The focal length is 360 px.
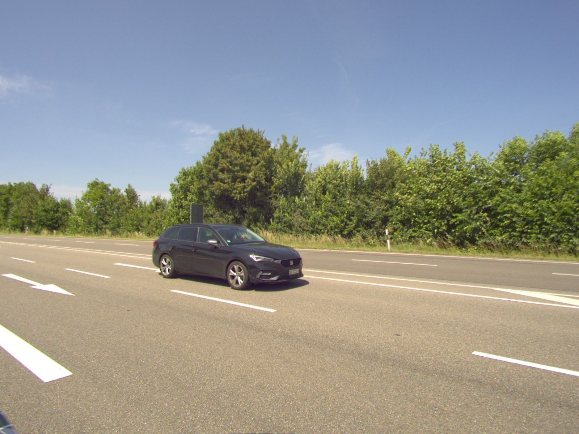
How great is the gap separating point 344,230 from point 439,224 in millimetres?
5719

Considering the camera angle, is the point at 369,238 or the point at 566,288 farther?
the point at 369,238

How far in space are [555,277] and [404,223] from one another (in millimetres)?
11979

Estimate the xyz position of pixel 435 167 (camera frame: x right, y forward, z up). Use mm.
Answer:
(8175, 21066, 2733)

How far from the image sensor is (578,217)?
1593 cm

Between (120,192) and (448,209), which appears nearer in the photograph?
(448,209)

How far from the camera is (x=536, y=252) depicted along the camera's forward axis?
1619 centimetres

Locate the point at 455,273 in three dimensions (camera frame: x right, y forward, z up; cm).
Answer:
(464, 1055, -156)

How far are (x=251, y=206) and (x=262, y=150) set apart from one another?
4.35 m

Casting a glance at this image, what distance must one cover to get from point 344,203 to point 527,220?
9746mm

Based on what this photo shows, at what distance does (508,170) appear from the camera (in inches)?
740

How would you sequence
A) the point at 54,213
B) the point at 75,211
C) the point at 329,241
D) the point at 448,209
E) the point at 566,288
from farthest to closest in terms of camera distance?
the point at 54,213, the point at 75,211, the point at 329,241, the point at 448,209, the point at 566,288

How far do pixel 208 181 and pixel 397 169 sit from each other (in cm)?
1486

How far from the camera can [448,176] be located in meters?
20.3

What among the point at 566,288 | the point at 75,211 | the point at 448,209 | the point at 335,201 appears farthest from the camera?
the point at 75,211

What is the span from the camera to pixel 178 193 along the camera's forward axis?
34543 mm

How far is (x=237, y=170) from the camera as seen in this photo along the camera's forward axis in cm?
2686

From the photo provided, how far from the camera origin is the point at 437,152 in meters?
20.7

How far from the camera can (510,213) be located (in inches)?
686

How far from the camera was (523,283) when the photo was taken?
8.91 m

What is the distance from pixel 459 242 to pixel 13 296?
760 inches

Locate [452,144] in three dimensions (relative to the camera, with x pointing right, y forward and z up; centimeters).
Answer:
(935, 2152, 404)

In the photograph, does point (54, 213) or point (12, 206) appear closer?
point (54, 213)
